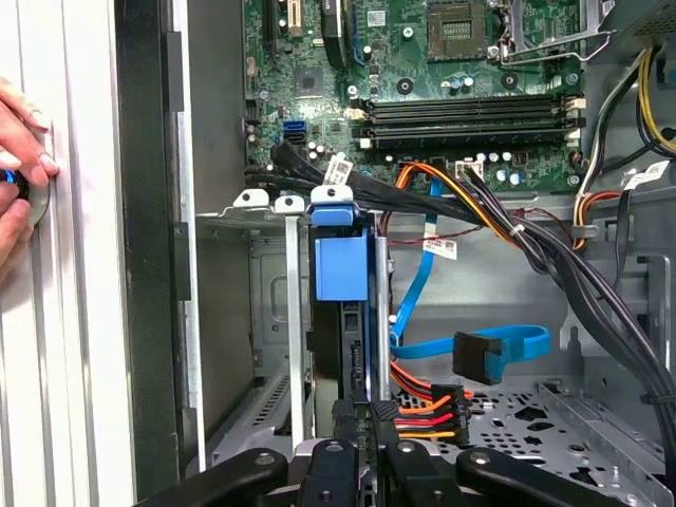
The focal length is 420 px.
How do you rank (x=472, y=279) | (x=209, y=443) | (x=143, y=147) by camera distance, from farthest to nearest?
(x=472, y=279) > (x=209, y=443) > (x=143, y=147)

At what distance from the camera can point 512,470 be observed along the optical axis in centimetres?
10.0

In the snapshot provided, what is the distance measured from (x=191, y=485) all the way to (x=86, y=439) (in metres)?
0.336

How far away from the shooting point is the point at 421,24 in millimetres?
306

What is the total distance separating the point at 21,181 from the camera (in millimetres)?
330

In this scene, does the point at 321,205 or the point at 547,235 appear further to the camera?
the point at 547,235

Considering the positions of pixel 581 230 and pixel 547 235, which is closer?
pixel 547 235

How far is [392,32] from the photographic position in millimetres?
308

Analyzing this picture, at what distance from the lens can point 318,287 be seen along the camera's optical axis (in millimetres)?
175

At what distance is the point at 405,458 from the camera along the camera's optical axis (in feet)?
0.361

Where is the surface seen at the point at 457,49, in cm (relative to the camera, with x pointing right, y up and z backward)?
(8.9, 15.2, -30.3)

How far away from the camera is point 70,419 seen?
0.359m

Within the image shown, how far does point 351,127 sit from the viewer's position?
1.000ft

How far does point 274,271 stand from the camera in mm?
334

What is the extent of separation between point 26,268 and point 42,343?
66mm

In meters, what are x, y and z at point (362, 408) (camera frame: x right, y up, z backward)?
(0.010, -0.055, -0.155)

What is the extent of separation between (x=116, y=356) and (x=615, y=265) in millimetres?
374

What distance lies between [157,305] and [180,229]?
31 millimetres

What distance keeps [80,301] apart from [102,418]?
103mm

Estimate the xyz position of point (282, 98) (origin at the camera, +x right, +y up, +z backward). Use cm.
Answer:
(-4.0, 12.0, -31.5)

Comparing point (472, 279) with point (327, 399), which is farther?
point (472, 279)

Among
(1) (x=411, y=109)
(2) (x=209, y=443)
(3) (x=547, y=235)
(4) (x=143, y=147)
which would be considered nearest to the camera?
(4) (x=143, y=147)

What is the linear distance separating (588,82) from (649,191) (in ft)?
0.419
